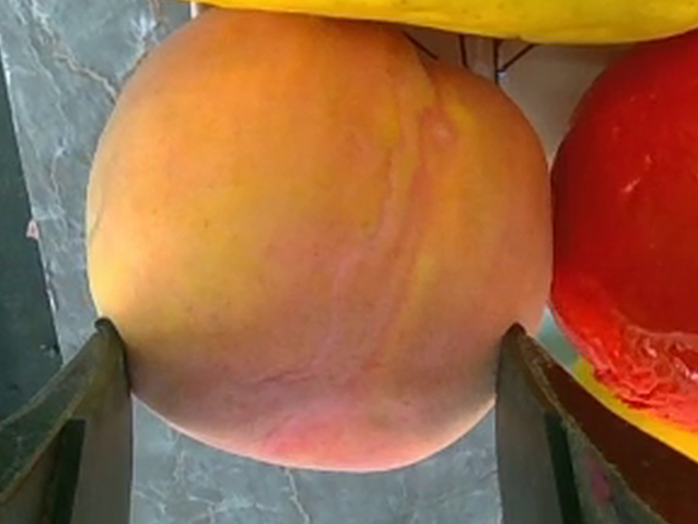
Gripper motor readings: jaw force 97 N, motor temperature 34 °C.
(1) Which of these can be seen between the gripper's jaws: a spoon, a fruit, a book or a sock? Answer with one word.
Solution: Fruit
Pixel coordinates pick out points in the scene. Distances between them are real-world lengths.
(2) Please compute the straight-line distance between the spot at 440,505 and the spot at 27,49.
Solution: 20.5 centimetres
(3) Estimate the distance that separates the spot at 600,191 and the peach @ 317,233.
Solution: 4.7 centimetres
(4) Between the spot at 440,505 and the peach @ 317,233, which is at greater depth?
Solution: the spot at 440,505
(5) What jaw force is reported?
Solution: 97 N
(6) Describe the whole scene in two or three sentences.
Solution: A large, round, orange-yellow fruit with a pinkish patch sits between two dark gripper jaws, above a grey marbled surface. A shiny red rounded object is at the right edge, and part of something yellow runs along the top. Another bit of yellow shows beneath the red object.
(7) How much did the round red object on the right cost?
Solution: The photo can't show that.
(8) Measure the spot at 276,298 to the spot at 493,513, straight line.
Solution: 22.0 centimetres
